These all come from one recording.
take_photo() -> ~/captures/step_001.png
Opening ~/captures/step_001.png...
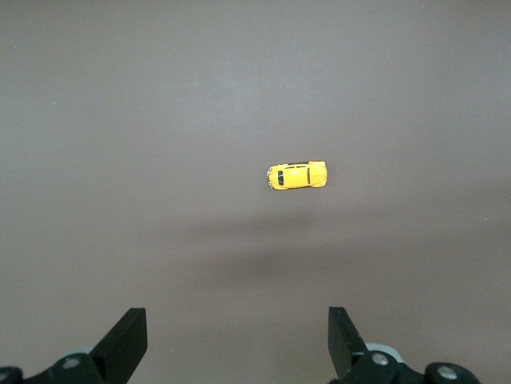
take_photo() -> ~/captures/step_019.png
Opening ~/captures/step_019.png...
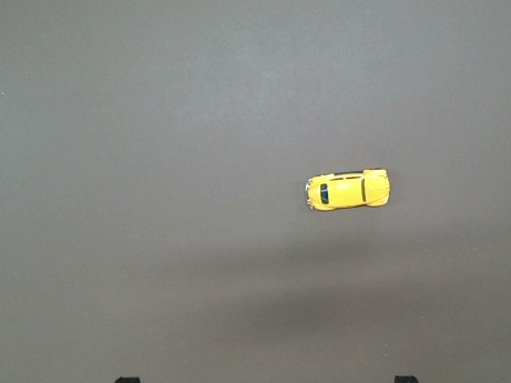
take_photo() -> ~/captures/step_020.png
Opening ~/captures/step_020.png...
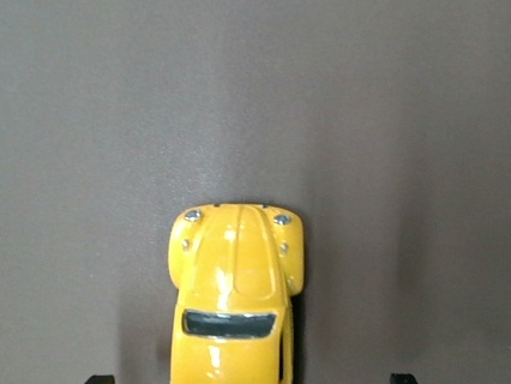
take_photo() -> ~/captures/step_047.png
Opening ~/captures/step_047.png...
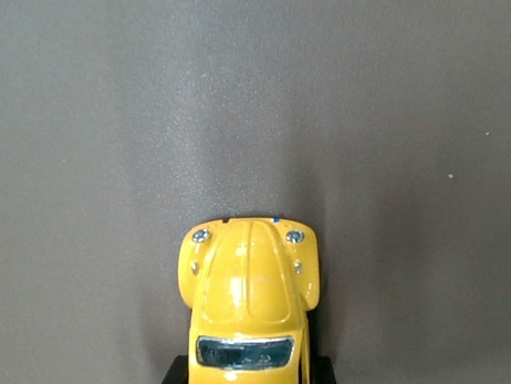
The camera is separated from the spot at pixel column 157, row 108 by 157 mm.
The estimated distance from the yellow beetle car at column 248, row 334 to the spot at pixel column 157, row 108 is 86 mm.
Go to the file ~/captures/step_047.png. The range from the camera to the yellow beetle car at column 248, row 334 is 124 mm.
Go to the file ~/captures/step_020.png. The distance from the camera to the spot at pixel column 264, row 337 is 142 mm.
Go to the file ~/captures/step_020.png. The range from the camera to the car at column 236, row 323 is 143 mm.
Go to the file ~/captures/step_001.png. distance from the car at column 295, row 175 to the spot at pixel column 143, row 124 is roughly 296 mm
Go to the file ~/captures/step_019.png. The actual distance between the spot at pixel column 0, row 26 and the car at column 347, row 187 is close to 487 mm.
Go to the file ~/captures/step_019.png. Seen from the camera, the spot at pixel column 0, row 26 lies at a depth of 592 mm.
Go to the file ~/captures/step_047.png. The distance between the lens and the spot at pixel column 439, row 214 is 148 mm.
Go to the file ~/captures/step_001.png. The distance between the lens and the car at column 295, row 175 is 555 mm.
